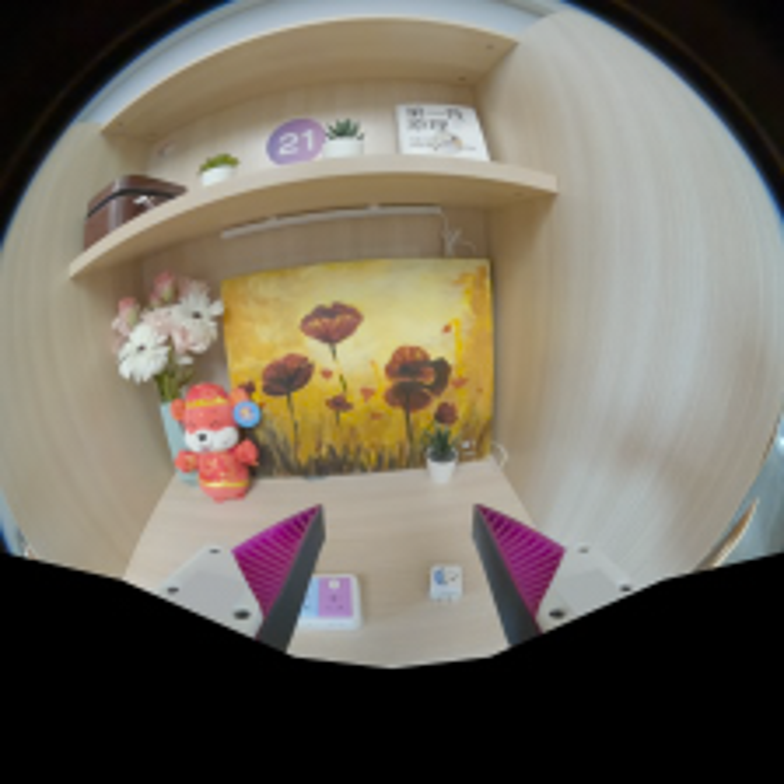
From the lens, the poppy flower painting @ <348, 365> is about 21.1 inches away.
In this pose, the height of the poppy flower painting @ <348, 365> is 15.0 inches.
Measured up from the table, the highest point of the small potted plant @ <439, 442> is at 5.0 inches.
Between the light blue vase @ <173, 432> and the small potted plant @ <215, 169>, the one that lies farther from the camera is the light blue vase.
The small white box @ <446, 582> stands 1.0 inches high.
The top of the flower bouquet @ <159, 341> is 16.5 inches above the table.
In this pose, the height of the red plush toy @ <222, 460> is 8.3 inches.
